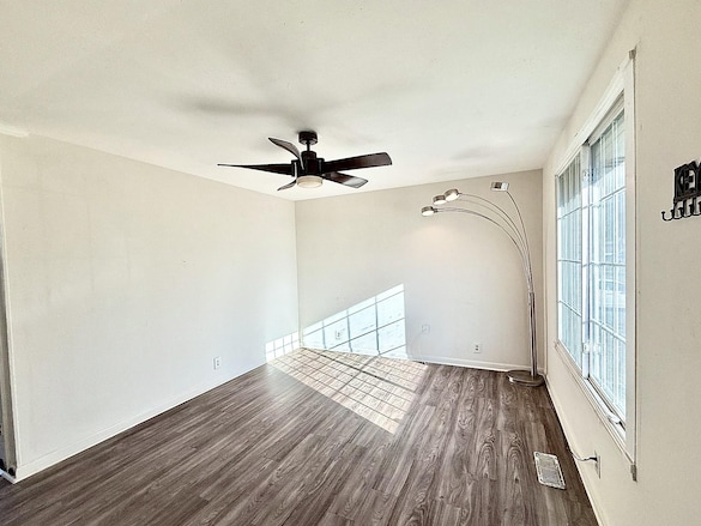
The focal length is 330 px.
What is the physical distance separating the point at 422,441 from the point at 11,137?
3818mm

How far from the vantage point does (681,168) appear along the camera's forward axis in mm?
979

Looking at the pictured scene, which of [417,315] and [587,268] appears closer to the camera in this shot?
[587,268]

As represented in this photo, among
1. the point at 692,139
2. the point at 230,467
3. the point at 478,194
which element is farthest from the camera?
the point at 478,194

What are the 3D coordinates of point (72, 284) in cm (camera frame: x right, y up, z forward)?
(-224, -18, 266)

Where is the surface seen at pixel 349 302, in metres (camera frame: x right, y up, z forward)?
(-0.01, -0.63, 5.07)

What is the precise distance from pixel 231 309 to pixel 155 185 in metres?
1.69

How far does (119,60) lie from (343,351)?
4.40m

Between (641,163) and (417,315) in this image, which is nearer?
(641,163)

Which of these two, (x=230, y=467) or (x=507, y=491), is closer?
(x=507, y=491)

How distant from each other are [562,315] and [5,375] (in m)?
4.46

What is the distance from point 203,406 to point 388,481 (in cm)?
218

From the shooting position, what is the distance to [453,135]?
273 cm

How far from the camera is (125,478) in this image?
2.30 meters

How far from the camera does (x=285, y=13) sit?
4.38 ft

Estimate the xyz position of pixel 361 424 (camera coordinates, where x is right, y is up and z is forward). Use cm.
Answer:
(10, -147, 292)

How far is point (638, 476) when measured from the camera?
4.19 ft

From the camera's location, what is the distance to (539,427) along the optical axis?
274cm

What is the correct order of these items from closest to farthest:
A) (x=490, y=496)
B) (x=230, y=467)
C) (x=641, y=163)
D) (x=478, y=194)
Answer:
(x=641, y=163), (x=490, y=496), (x=230, y=467), (x=478, y=194)

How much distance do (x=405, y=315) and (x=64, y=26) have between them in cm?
423

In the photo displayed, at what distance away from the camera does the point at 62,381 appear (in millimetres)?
2576

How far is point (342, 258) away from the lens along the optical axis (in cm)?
509

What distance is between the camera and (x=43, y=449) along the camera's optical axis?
244 centimetres
